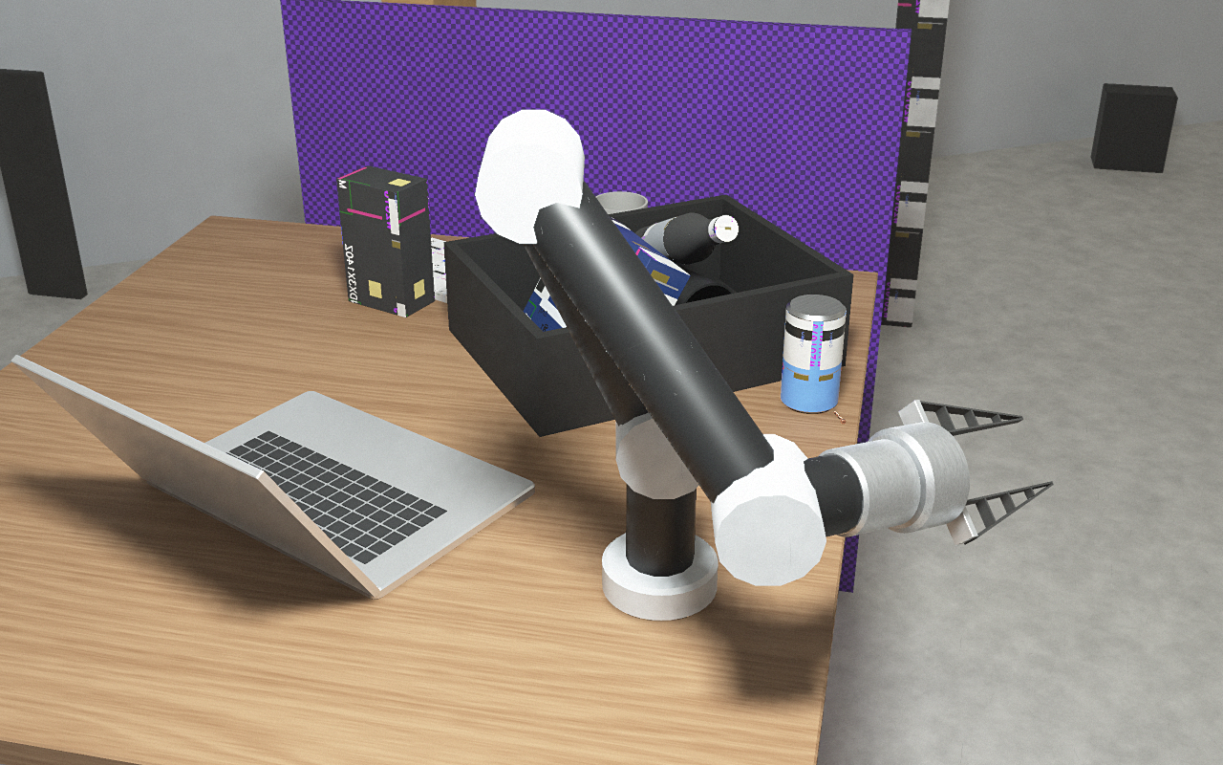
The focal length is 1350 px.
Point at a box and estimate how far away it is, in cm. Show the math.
Pixel: (386, 240)
Edges: (380, 168), (391, 312)
Apparent size = √((391 - 380)² + (312 - 168)²) = 144 px
Real size ≈ 18.5 cm
Distance = focal length × real size / apparent size = 1350 × 18.5 / 144 = 173.4 cm
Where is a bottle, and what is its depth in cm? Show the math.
Pixel: (689, 236)
Edges: (682, 215), (696, 261)
Apparent size = √((696 - 682)² + (261 - 215)²) = 48 px
Real size ≈ 5.7 cm
Distance = focal length × real size / apparent size = 1350 × 5.7 / 48 = 160.3 cm
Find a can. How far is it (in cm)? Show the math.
Pixel: (812, 353)
Edges: (809, 413), (817, 294)
Apparent size = √((817 - 809)² + (413 - 294)²) = 119 px
Real size ≈ 13.4 cm
Distance = focal length × real size / apparent size = 1350 × 13.4 / 119 = 152.0 cm
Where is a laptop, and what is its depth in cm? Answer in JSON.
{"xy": [324, 468], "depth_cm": 139.9}
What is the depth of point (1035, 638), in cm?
242.7
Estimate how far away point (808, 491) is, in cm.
98.3
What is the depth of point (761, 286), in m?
1.752
